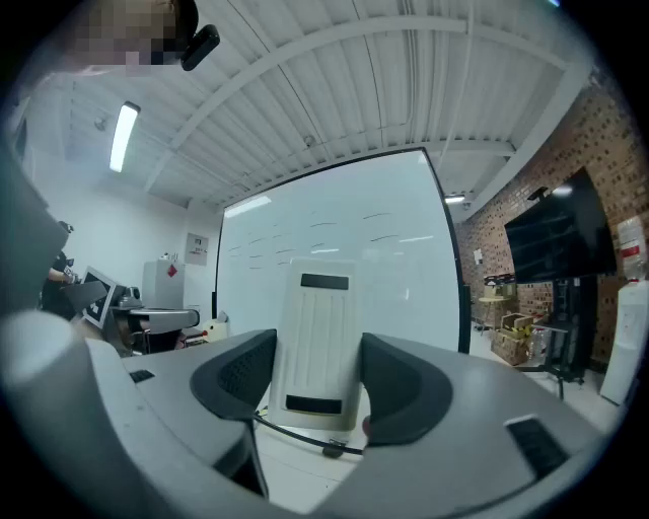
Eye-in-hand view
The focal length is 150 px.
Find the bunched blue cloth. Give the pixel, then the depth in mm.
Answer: No bunched blue cloth in this image.
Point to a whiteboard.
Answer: (x=345, y=228)
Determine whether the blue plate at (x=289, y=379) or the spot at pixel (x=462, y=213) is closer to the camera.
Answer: Not in this picture.
